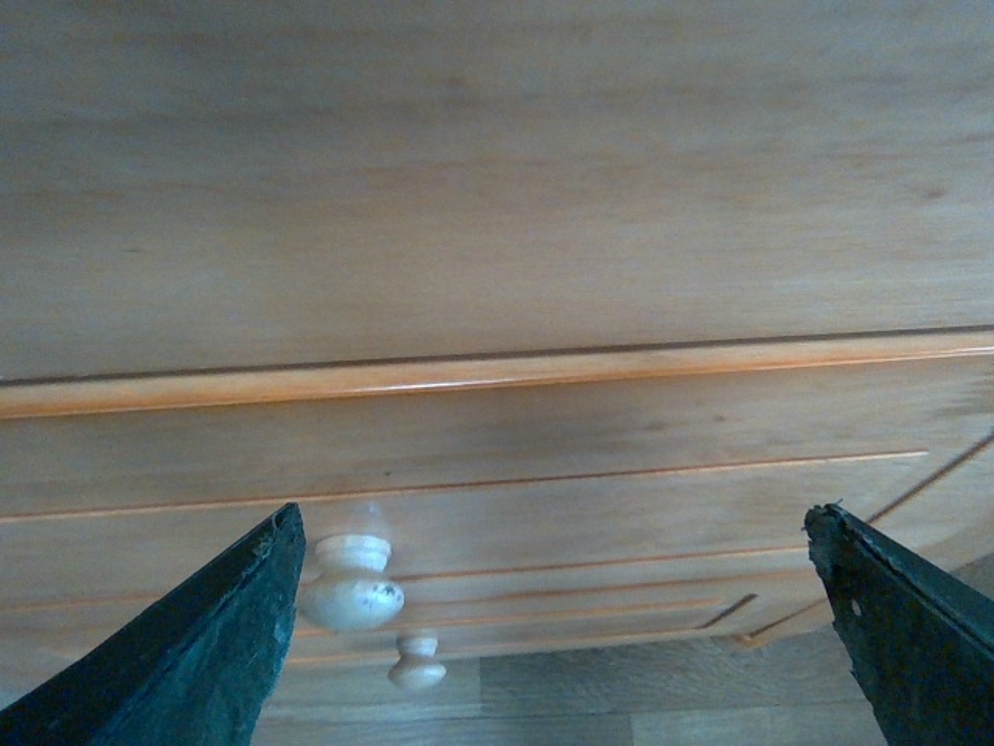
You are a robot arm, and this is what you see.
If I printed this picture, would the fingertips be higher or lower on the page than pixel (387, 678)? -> higher
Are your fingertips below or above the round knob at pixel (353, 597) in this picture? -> above
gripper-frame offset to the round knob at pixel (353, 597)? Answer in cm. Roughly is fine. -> left 4 centimetres, down 4 centimetres, forward 2 centimetres
